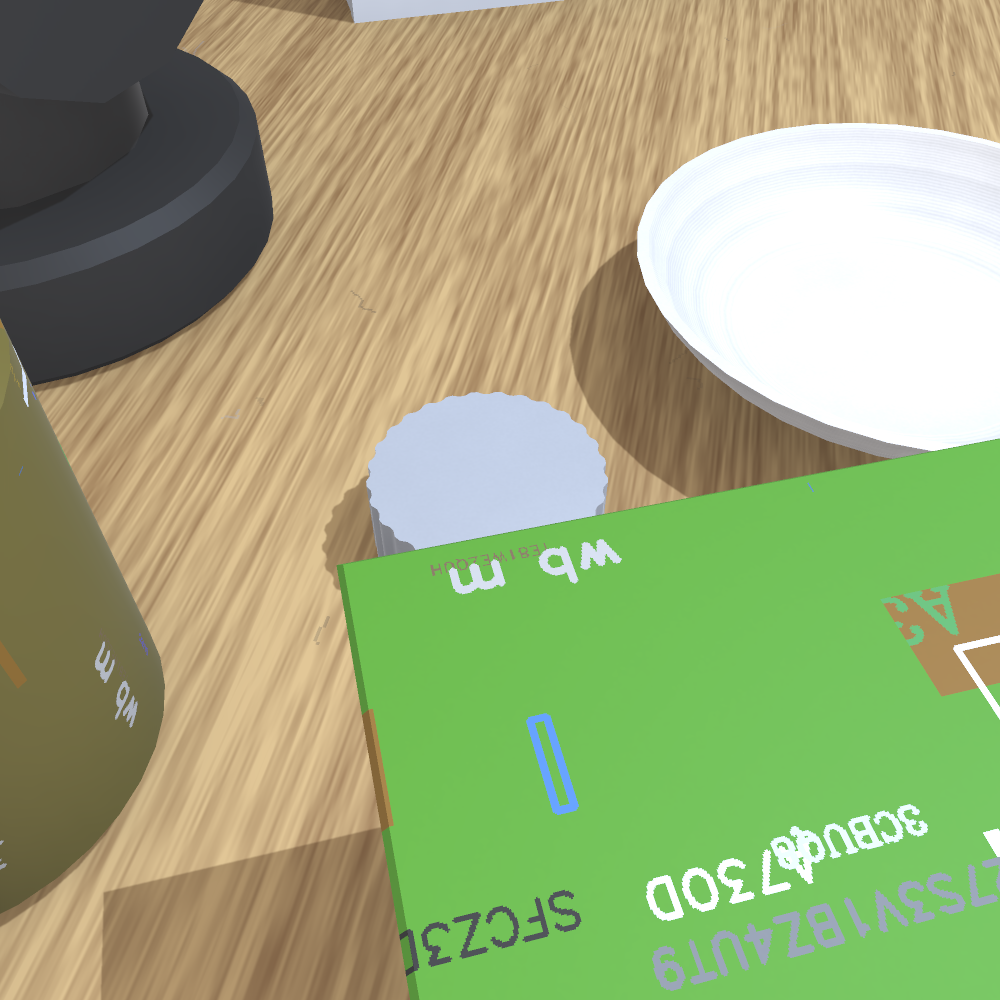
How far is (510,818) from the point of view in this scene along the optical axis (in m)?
0.094

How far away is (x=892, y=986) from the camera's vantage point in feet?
0.275

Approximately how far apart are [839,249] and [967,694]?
0.206 m

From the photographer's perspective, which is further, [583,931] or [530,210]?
[530,210]

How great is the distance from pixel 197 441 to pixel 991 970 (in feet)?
0.651

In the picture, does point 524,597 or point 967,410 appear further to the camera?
point 967,410

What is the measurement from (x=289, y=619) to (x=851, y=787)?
0.131 meters

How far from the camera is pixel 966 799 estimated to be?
0.312ft

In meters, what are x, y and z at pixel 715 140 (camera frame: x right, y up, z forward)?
(0.074, 0.124, 0.334)

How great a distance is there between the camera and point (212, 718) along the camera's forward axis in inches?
7.29

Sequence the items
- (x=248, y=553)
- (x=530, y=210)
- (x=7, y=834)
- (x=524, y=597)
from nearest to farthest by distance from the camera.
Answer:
1. (x=524, y=597)
2. (x=7, y=834)
3. (x=248, y=553)
4. (x=530, y=210)

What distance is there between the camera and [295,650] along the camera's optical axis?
0.195m

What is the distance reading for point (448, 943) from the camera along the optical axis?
0.086 meters

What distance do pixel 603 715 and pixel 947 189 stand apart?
0.792ft

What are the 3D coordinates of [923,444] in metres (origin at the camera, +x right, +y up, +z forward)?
(0.085, 0.011, 0.194)

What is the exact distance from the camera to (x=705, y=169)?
0.269 metres

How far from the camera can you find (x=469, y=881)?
0.090 metres
